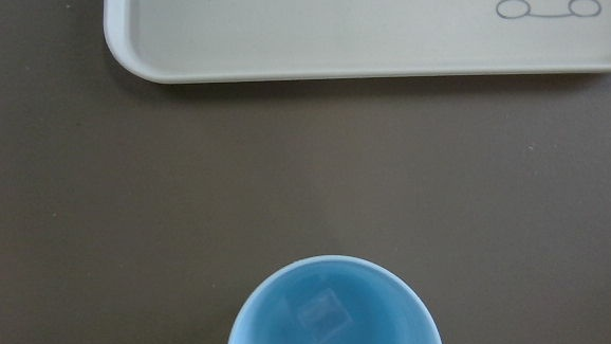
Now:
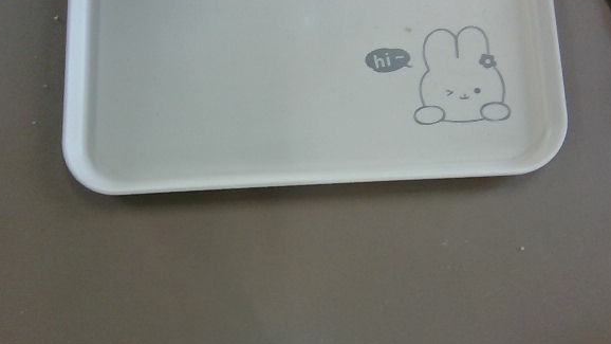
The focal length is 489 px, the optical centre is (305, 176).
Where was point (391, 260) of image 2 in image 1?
[473, 164]
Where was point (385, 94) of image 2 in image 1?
out of view
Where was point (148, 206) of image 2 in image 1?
[199, 100]
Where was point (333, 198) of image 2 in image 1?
[407, 95]
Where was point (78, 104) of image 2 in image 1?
out of view
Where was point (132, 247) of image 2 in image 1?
[180, 144]
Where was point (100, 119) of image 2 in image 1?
[145, 3]
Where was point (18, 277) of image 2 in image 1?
[48, 176]
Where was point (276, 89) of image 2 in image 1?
out of view
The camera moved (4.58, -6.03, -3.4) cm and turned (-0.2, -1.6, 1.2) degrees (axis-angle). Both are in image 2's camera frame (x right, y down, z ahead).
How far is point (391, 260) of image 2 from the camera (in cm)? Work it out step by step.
Same point in image 1: (473, 164)
Lens distortion: small
Corrected for the turn = (473, 164) rotated by (0.2, 1.6, -1.2) degrees = (488, 158)
Disparity in y = 158 - 260 = -102 px
Pixels from centre = 158 - 176 = -18 px
Depth = (focal length * move down - pixels from centre * move ahead) / disparity = (489 * (-6.03) - (-18) * (-3.4)) / (-102) = (-2948.67 - 61.2) / (-102) = -3009.87 / (-102) = 29.5 cm
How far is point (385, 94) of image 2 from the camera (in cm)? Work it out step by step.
Same point in image 1: out of view, so can't triangulate
Estimated depth ~ 31.0 cm
